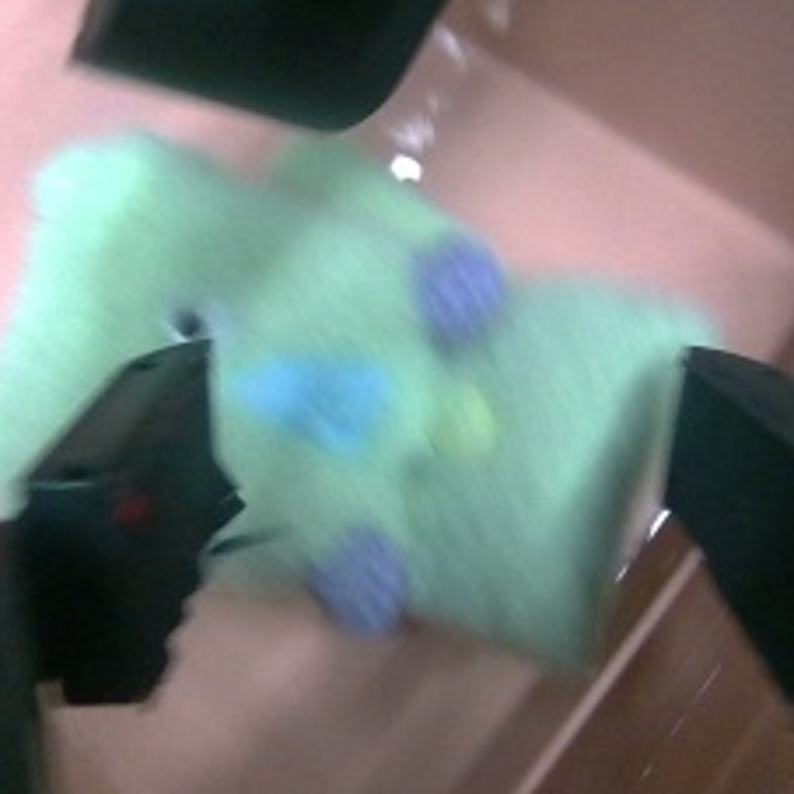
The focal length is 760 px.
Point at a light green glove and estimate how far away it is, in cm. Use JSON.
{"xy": [369, 463], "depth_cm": 11.9}
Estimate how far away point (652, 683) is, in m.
0.139
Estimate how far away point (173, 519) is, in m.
0.080
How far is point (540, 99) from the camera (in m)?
0.173
